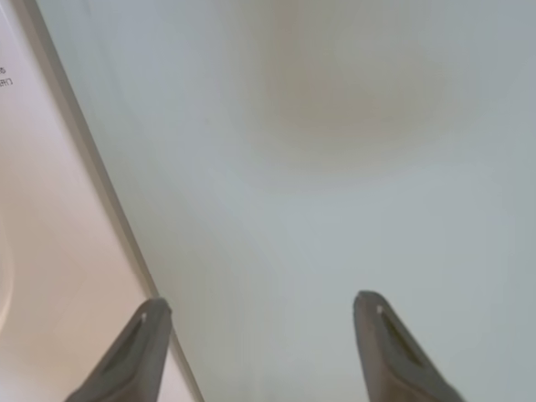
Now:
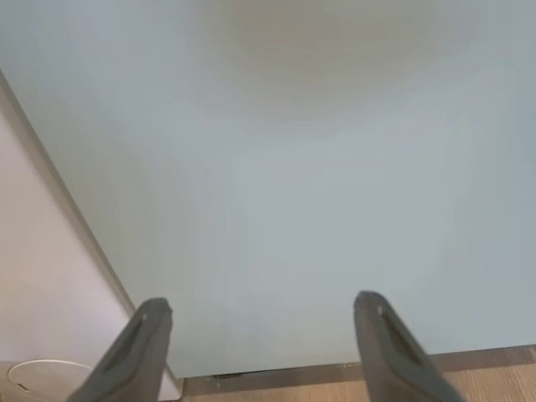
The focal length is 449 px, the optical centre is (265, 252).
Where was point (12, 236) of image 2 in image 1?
[98, 311]
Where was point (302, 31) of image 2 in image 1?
[342, 161]
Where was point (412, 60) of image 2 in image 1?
[428, 180]
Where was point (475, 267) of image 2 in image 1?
[495, 343]
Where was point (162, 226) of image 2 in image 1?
[223, 305]
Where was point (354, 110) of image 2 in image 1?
[384, 216]
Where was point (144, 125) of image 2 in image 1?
[217, 227]
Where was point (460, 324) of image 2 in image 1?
[487, 396]
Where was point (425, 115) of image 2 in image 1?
[441, 219]
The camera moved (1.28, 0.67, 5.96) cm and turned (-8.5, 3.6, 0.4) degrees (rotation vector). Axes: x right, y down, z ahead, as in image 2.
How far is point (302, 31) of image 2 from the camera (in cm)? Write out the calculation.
Same point in image 1: (342, 161)
Lens distortion: small
With the camera's turn undone = (342, 161) rotated by (8.5, -3.6, -0.4) degrees = (315, 90)
Parallax in y = 90 − 31 = 59 px
Pixels from centre = 90 − 252 = -162 px
Depth = (focal length × move down − pixels from centre × move ahead) ÷ parallax = (449 × 0.67 − (-162) × 5.96) ÷ 59 = (300.83 − (-965.52)) ÷ 59 = 1266.35 ÷ 59 = 21.5 cm
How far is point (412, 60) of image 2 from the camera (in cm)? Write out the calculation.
Same point in image 1: (428, 180)
Lens distortion: small
With the camera's turn undone = (428, 180) rotated by (8.5, -3.6, -0.4) degrees = (401, 111)
Parallax in y = 111 − 60 = 51 px
Pixels from centre = 111 − 252 = -141 px
Depth = (focal length × move down − pixels from centre × move ahead) ÷ parallax = (449 × 0.67 − (-141) × 5.96) ÷ 51 = (300.83 − (-840.36)) ÷ 51 = 1141.19 ÷ 51 = 22.4 cm
